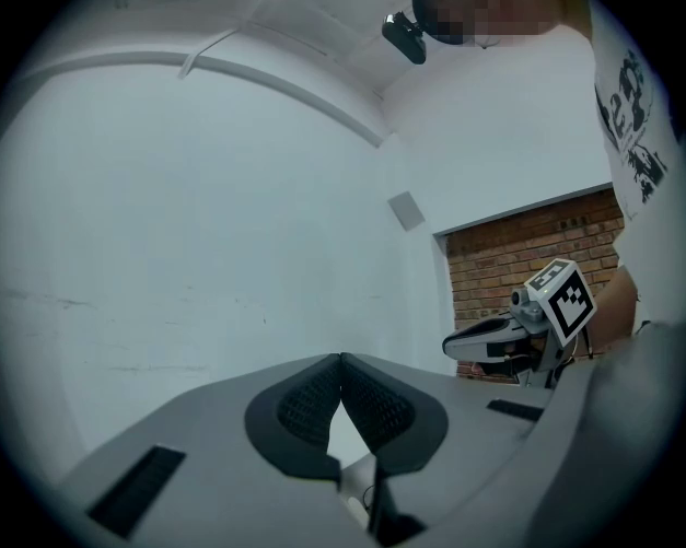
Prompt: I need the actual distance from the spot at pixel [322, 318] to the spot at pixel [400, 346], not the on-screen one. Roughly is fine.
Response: 529 millimeters

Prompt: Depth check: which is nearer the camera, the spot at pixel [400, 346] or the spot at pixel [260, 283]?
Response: The spot at pixel [260, 283]

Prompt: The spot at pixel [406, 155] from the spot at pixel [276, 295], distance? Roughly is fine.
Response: 1325 millimeters

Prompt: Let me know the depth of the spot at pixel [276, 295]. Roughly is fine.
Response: 480 millimeters

